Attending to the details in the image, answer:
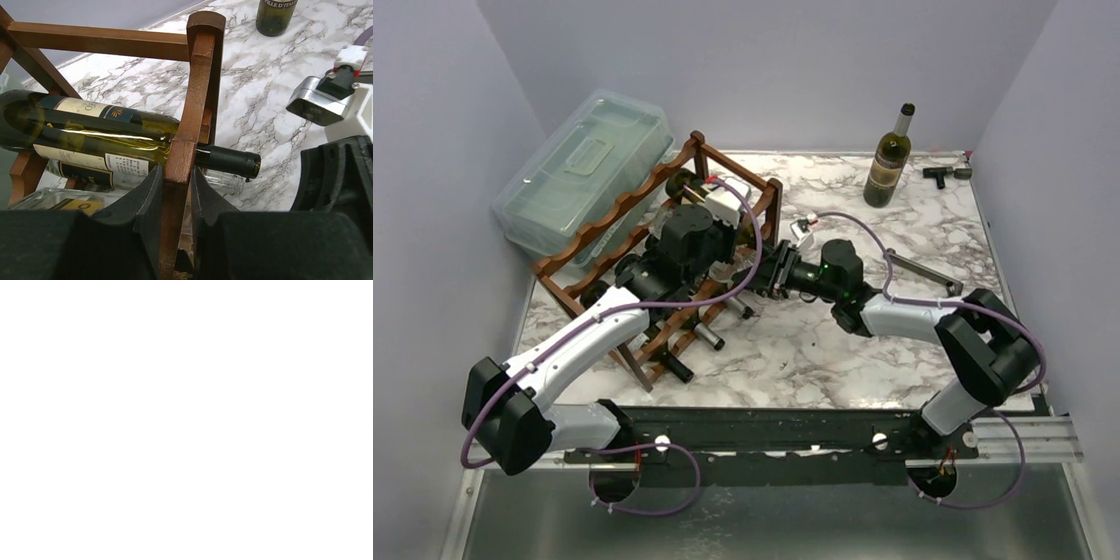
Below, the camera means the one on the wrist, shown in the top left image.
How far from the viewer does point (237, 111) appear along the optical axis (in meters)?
0.44

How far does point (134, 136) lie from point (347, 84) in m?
0.19

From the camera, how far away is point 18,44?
228mm

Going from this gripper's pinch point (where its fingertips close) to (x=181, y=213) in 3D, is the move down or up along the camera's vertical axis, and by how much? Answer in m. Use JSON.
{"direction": "down", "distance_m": 0.024}

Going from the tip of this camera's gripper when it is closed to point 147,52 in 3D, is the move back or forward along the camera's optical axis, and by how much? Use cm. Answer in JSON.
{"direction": "forward", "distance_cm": 5.5}

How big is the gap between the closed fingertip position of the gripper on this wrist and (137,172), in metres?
0.10

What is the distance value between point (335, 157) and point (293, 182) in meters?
0.25

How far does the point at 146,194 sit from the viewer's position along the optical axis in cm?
9.7

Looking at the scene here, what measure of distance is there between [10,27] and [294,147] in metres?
0.42

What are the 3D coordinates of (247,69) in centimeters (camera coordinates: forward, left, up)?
(48.3, -12.4, 15.6)

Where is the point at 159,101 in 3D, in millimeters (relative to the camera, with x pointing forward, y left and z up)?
(466, 58, 85)

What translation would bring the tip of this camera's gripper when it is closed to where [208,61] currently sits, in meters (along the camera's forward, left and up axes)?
(0.022, -0.022, 0.080)

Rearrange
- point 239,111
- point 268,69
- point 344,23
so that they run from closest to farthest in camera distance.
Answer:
point 239,111 < point 268,69 < point 344,23

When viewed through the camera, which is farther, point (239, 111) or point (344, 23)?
point (344, 23)

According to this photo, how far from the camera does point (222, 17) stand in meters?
0.17

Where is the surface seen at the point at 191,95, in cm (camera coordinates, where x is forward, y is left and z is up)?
(17.2, -0.2, 3.6)

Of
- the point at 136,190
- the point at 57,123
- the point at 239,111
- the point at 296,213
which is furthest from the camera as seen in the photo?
the point at 239,111

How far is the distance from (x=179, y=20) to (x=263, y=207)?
47.1cm

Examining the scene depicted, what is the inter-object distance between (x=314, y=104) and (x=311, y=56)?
37.7cm

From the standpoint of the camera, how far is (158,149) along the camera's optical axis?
231mm

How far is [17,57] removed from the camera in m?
0.24

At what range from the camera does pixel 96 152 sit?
23.3 cm

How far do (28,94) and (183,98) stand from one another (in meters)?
0.27

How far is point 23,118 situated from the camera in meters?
0.25

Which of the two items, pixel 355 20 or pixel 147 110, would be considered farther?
pixel 355 20

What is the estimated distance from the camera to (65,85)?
11.68 inches

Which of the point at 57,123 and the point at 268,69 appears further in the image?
the point at 268,69
